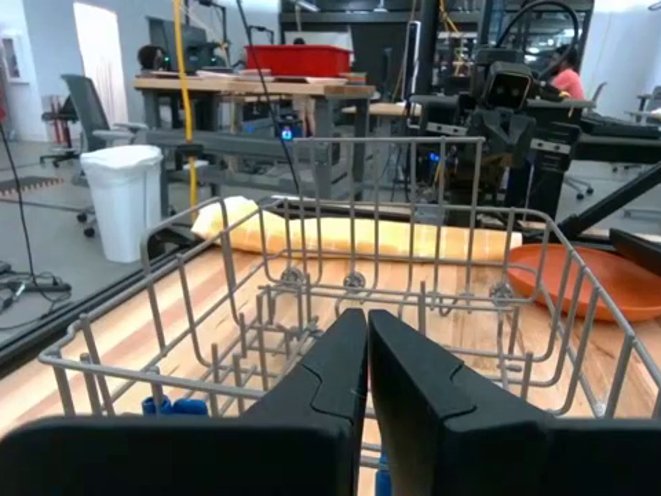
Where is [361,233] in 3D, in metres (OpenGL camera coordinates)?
(0.047, 0.022, -0.679)

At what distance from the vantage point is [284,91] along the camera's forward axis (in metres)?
2.481

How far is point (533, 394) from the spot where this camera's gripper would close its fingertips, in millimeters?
334

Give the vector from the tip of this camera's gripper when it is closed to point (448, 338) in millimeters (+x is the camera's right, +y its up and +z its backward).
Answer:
(112, -74, -352)

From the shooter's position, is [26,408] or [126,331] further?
[126,331]

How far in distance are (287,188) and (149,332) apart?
2.601 m

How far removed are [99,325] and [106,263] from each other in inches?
97.93

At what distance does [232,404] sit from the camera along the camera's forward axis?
354mm

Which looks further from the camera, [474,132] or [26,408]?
[474,132]

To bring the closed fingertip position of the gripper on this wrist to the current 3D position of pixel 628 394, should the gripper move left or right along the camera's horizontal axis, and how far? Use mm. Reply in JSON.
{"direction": "right", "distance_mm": 248}

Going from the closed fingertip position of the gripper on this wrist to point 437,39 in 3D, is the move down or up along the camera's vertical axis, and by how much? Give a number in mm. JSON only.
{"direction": "up", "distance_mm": 610}

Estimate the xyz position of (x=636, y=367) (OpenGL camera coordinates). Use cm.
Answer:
(29.2, -11.4, -42.0)

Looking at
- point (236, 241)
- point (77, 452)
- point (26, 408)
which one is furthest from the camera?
point (236, 241)

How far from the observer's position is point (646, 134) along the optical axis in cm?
124.2

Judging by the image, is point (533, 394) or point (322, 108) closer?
point (533, 394)

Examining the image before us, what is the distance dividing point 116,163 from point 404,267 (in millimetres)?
2372

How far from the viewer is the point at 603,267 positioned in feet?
1.994

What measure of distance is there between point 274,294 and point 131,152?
102.17 inches

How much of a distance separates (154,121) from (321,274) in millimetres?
2932

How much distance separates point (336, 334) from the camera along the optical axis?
3.46 inches

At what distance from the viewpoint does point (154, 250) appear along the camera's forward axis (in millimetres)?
667

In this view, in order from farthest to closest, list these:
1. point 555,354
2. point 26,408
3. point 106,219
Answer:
point 106,219, point 555,354, point 26,408

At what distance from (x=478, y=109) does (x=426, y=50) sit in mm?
812

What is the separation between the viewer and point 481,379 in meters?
0.069

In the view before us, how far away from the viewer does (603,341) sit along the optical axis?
1.515 ft

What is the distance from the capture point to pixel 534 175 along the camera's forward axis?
1.290m

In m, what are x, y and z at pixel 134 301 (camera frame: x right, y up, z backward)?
(-0.229, -0.062, -0.519)
